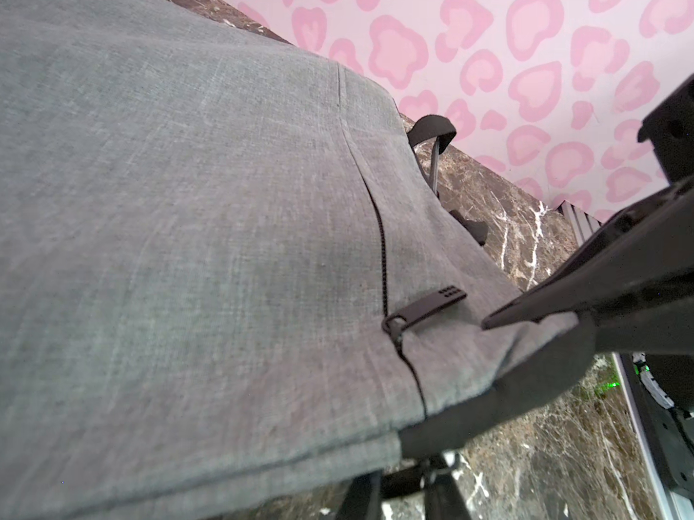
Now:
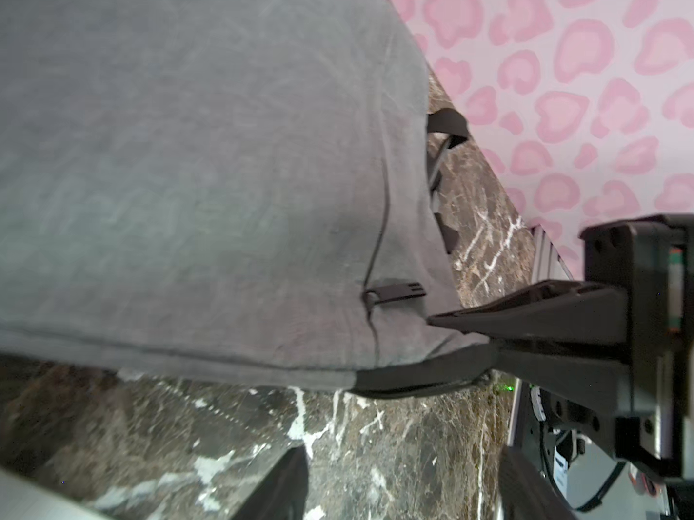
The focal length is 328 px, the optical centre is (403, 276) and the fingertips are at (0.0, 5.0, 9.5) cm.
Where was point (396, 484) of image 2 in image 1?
out of view
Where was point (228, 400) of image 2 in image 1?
out of view
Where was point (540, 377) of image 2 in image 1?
[675, 338]
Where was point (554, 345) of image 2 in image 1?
[675, 286]
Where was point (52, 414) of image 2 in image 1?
out of view
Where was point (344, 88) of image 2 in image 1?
[307, 136]
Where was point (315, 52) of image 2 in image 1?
[268, 118]
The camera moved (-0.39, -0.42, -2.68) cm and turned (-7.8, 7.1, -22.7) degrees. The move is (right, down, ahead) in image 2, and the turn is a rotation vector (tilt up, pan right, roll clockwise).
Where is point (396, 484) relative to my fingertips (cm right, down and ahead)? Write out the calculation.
Same point in image 1: out of view, so can't triangulate
Depth by eye ~ 23.2 cm
Right of the camera ~ -0.5 cm
Down from the camera ~ 13.8 cm
From the fingertips = (right, down, depth) - fingertips = (-0.5, 13.8, 23.2) - (0.0, 5.0, 9.5) = (-0.5, 8.8, 13.7) cm
Between the fingers? no
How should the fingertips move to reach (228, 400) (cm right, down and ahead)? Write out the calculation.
Same point in image 1: out of view, so can't triangulate
Depth by eye ~ 16.9 cm
Right of the camera ~ -9.0 cm
Down from the camera ~ 6.0 cm
From the fingertips = (right, down, depth) - fingertips = (-9.0, 6.0, 16.9) - (0.0, 5.0, 9.5) = (-9.0, 1.0, 7.4) cm
Between the fingers? no
